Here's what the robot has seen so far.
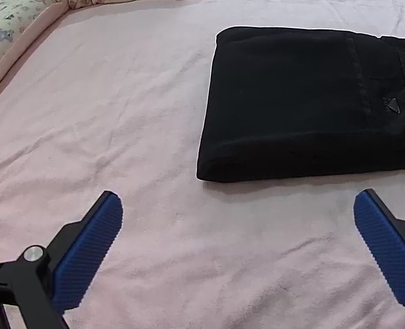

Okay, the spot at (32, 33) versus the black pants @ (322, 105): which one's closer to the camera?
the black pants @ (322, 105)
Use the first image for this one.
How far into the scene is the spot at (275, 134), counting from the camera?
26.1 centimeters
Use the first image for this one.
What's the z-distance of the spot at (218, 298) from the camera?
21.7 centimeters
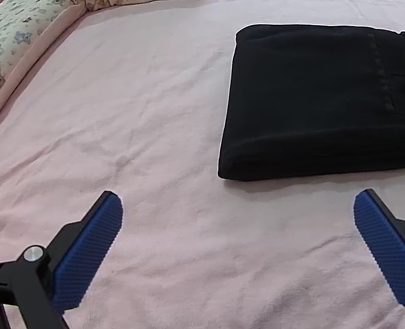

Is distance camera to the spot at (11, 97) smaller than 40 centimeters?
no
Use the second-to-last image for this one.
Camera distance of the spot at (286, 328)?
19.3 centimeters
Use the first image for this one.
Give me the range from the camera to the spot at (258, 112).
28.5 centimeters
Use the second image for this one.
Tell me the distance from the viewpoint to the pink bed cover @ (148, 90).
41.2 centimeters
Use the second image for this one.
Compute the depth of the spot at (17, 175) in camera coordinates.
34.6 centimeters
